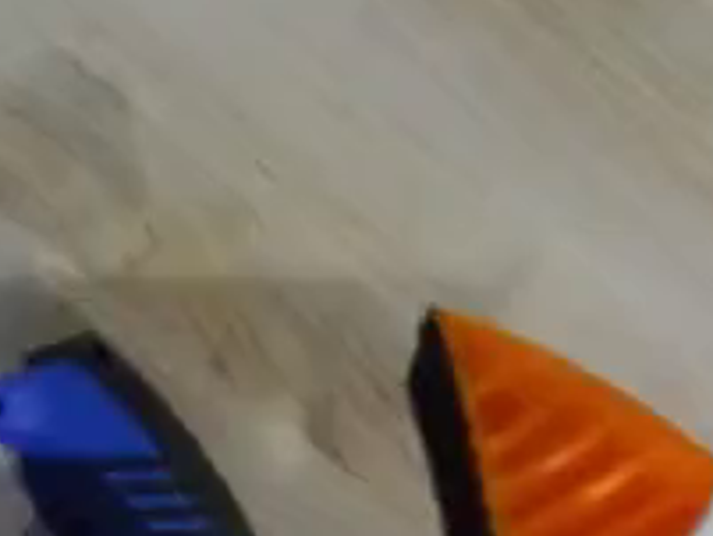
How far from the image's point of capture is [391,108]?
40.5 cm

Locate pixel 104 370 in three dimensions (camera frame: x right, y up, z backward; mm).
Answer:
(-68, -28, -349)

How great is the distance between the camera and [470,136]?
0.413 m

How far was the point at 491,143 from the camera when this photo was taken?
415mm

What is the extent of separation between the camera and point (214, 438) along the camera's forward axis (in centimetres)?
38.2

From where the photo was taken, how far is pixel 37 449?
333 millimetres

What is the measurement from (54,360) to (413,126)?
0.440 feet

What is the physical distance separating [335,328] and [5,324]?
99 millimetres

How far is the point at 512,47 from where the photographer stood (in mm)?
419

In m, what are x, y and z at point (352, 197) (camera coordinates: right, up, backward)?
(-0.002, 0.021, -0.400)

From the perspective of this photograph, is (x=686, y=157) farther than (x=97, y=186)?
Yes

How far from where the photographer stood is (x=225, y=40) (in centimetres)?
38.9

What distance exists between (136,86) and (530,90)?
123mm

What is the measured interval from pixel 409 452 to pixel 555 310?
0.063 m

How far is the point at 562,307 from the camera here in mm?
420

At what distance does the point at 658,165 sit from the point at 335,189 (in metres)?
0.104

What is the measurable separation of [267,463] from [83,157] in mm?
106

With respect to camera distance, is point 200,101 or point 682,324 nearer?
point 200,101

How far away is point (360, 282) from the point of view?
39.9 centimetres

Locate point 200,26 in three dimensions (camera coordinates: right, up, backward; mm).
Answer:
(-46, 72, -387)
